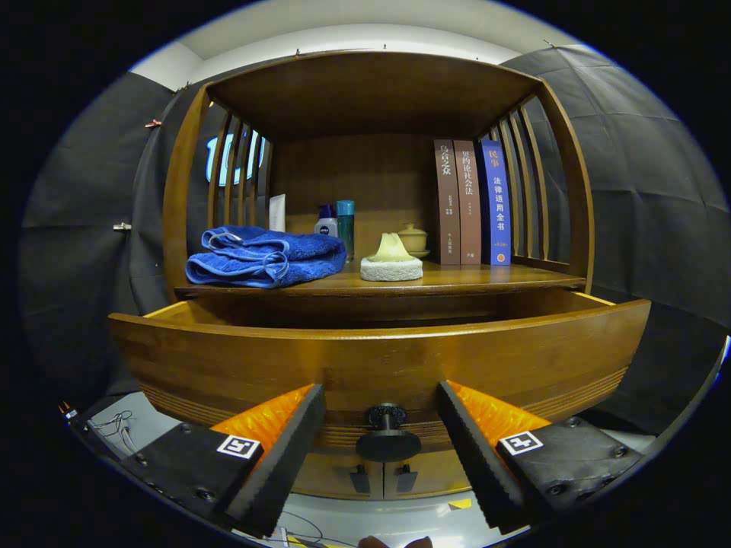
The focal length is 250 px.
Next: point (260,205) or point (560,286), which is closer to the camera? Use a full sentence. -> In the depth comparison of point (260,205) and point (560,286), the closer one is point (560,286).
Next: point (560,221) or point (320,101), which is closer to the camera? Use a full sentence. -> In the depth comparison of point (560,221) and point (320,101), the closer one is point (320,101).
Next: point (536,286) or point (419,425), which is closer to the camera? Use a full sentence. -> In the depth comparison of point (536,286) and point (419,425), the closer one is point (419,425).
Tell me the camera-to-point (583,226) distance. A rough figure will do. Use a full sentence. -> Seen from the camera, point (583,226) lies at a depth of 214 mm.
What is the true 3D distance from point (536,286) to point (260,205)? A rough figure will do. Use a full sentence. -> A string stretched from point (536,286) to point (260,205) would measure 551 mm.
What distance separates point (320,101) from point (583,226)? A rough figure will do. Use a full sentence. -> Point (583,226) lies at a distance from point (320,101) of about 492 mm.
